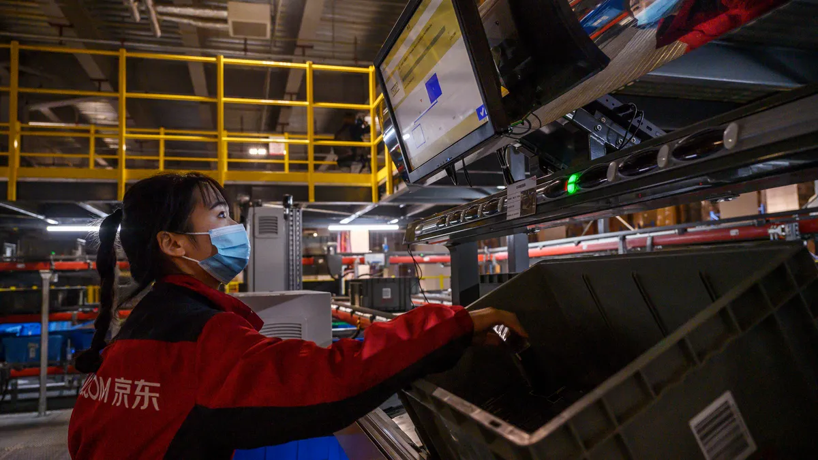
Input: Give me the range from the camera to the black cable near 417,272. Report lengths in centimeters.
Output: Approx. 223.6 cm
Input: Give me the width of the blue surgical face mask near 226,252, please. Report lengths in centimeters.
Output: Approx. 14.9 cm
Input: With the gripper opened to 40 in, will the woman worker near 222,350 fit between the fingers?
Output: Yep
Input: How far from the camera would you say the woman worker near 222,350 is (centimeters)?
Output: Approx. 93.0 cm
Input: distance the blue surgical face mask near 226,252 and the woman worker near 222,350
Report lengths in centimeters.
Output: Approx. 37.9 cm
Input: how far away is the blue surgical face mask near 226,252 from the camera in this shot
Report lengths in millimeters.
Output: Approx. 1268 mm
